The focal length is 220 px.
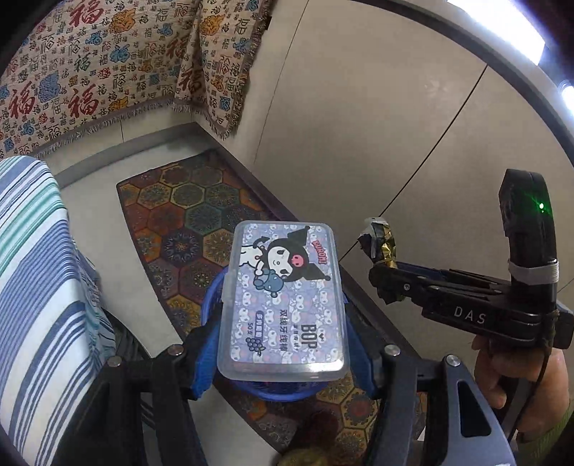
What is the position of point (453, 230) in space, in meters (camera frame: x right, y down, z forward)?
(0.339, -0.028, 0.339)

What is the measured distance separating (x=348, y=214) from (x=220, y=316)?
1.590ft

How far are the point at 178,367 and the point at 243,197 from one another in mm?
791

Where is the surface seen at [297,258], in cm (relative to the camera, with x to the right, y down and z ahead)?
(0.7, 0.7, 10.8)

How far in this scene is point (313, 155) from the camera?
1.699 feet

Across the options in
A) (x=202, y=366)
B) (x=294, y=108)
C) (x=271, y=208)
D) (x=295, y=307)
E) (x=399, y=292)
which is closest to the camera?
(x=202, y=366)

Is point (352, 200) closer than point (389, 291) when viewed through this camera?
No

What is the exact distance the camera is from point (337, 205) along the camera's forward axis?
0.537 meters

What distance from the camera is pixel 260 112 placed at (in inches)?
22.13

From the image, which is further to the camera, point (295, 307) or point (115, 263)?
point (115, 263)

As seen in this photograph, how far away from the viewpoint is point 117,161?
28.23 inches

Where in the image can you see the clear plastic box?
(283, 302)

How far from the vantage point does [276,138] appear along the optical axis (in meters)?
0.575

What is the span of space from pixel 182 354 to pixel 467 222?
1.530ft

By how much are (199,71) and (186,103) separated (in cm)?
14.1

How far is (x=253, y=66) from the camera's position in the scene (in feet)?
1.592

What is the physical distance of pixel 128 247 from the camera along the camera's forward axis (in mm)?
563

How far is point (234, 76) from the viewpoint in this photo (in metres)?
0.508
